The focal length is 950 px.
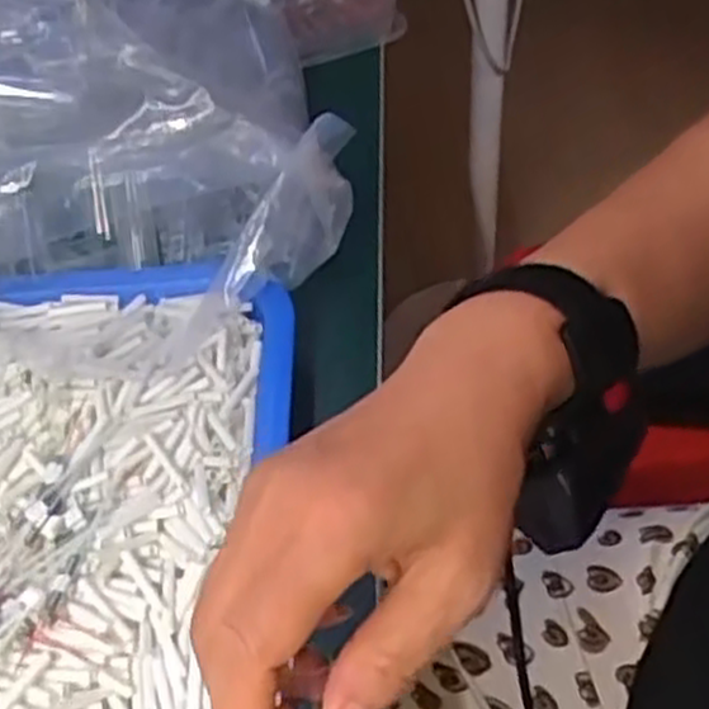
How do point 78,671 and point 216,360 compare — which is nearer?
point 78,671

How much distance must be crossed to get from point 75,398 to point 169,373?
44 mm

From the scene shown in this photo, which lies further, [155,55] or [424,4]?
[424,4]

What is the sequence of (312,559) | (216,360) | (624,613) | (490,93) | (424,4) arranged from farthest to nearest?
(490,93), (424,4), (624,613), (216,360), (312,559)

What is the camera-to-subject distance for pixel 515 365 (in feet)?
1.020

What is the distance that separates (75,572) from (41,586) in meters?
0.014

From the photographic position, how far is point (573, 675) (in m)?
0.512

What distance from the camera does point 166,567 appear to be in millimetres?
395

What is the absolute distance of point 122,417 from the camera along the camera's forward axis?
0.435m

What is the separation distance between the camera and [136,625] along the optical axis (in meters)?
0.387

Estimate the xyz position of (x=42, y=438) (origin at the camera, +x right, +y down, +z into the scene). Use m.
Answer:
(-0.142, 0.038, 0.433)

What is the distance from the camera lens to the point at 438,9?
1.001 metres

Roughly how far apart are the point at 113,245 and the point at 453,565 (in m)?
0.300

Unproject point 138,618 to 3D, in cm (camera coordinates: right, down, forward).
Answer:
(-8.7, 10.5, 38.8)

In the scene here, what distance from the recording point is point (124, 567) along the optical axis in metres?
0.397

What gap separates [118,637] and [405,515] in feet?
0.550

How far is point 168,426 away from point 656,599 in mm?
273

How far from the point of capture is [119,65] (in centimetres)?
48.0

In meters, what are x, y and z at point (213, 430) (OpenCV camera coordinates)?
(-0.064, 0.034, 0.433)

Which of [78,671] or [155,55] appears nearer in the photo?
[78,671]

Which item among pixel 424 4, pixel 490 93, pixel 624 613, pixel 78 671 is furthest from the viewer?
pixel 490 93

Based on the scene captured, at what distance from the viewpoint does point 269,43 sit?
1.985 feet

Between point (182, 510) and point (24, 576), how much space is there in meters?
0.067
